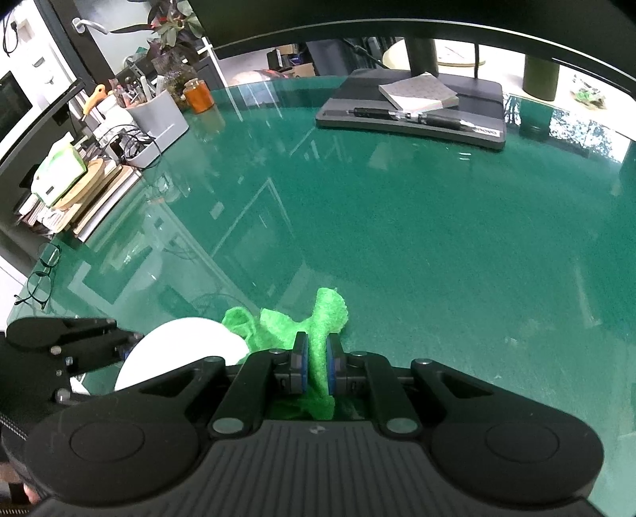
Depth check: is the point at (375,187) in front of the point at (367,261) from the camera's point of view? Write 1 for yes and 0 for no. 0
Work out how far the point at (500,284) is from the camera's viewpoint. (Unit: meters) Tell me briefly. About 0.173 metres from the camera.
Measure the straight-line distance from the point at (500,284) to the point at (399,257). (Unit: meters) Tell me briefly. Roughly 0.076 metres in a straight line.
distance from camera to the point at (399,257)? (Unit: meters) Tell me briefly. The point at (399,257) sits about 0.205 metres away.
